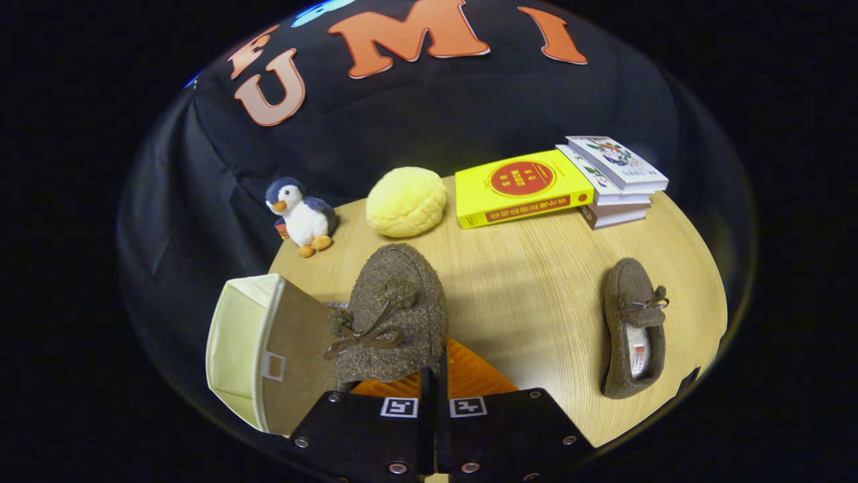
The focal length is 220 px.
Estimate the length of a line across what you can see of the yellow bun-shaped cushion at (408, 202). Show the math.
Actual size ≈ 15.9 cm
Edge pixels: (365, 202), (446, 202)
Size in pixels = 446 - 365 = 81 px
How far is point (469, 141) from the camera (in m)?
0.525
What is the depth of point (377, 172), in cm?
64.1
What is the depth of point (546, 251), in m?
0.337
